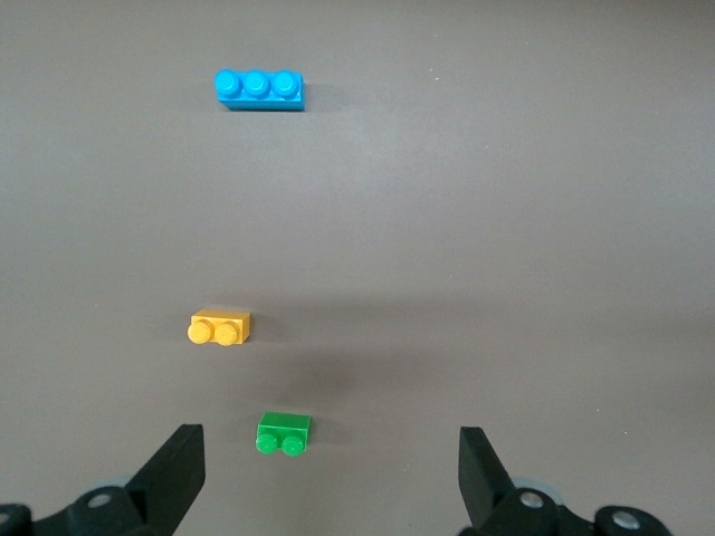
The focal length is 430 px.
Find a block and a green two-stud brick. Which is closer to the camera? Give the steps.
Block: pixel (241, 89), depth ≈ 47.5 cm
Green two-stud brick: pixel (282, 430), depth ≈ 54.3 cm
Comparison: 47.5 < 54.3
Closer to the camera: block
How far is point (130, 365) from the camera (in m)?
0.564
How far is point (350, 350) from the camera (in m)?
0.566
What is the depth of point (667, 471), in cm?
59.8
